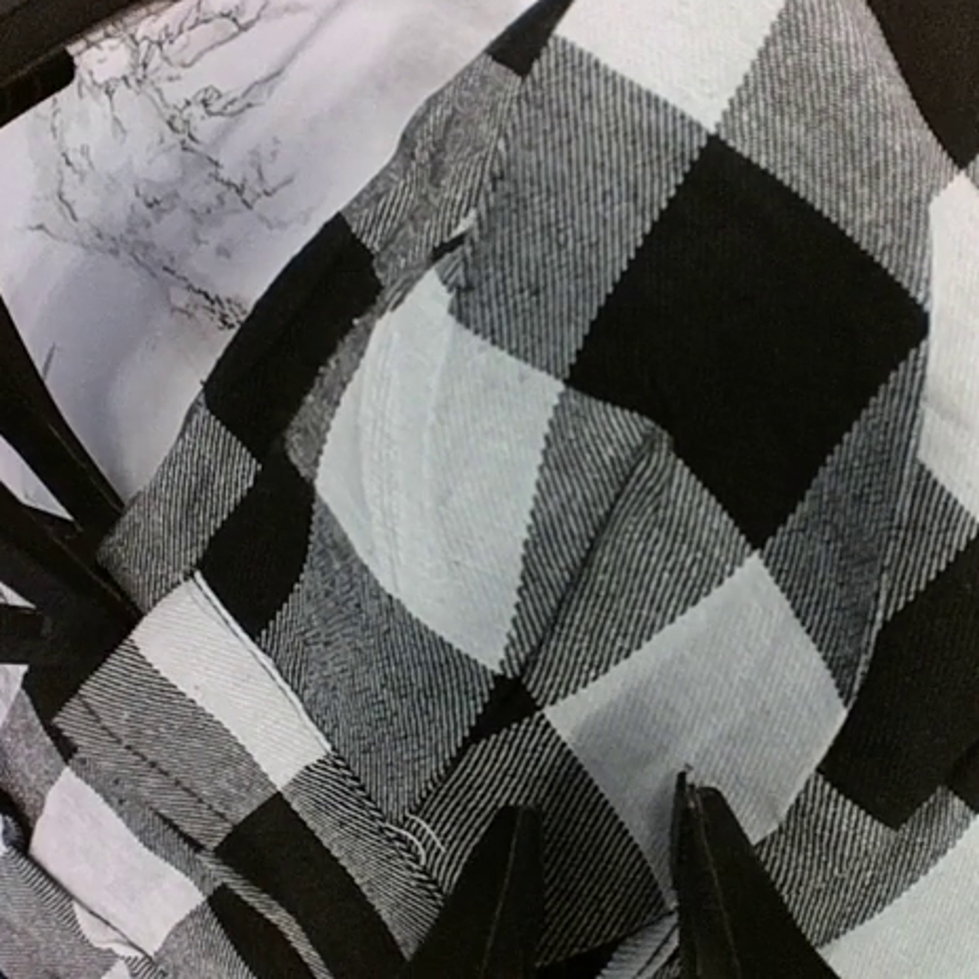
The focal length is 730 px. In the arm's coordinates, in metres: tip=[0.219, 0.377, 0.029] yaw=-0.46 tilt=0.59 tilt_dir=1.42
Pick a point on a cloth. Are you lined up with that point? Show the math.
Cloth: pixel (766, 410)
Going straight down, the gripper lands at: (599, 835)
Error right in the picture ≈ 0.023 m
Error up in the picture ≈ 0.059 m
Picture right, in the arm's axes = (cos(yaw), sin(yaw)) = (cos(-0.46), sin(-0.46)) = (0.896, -0.444)
Picture up, in the arm's axes = (-sin(yaw), cos(yaw)) = (0.444, 0.896)
Move = error right · picture right + error up · picture up = 0.023 · (0.896, -0.444) + 0.059 · (0.444, 0.896) = (0.047, 0.043) m
New position = tip + move = (0.219, 0.377) + (0.047, 0.043) = (0.266, 0.420) m
Length of the move = √(0.047² + 0.043²) = 0.064 m
Lined up (within 0.02 m)? 0.064 ≥ 0.02, so no
